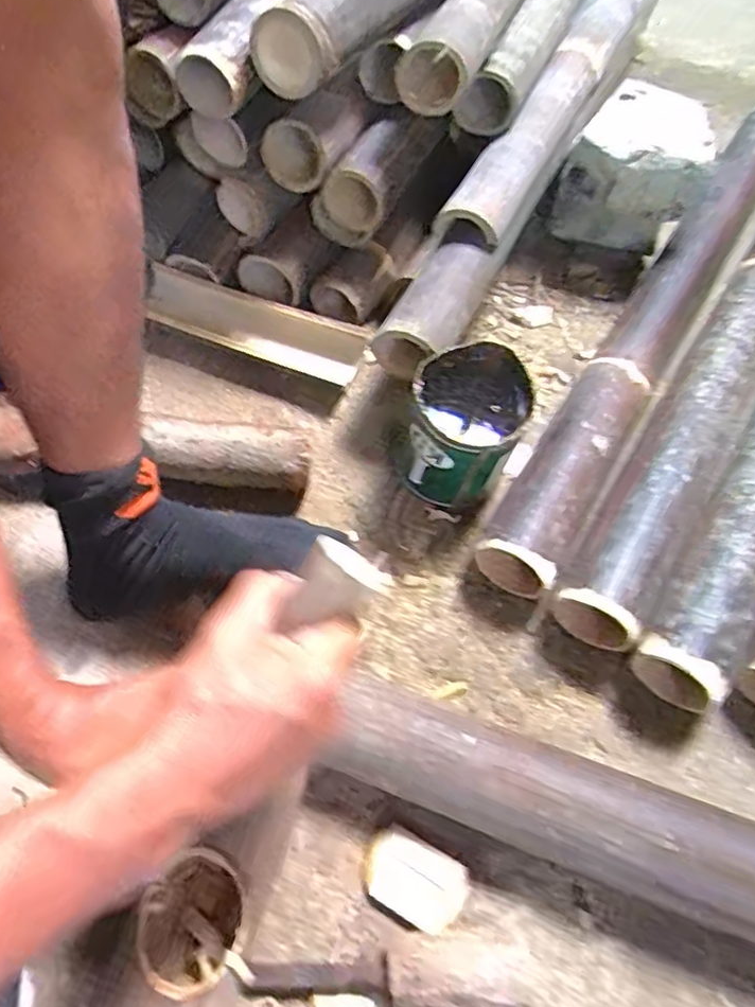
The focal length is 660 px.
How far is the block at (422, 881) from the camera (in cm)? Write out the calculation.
Opposite edges: (365, 856), (461, 912)
Real span ≈ 7.4 cm
Span in the image = √((461 - 365)² + (912 - 856)²) = 111 px
Depth = focal length · real span / span in the image = 660 · 7.4 / 111 = 44.0 cm
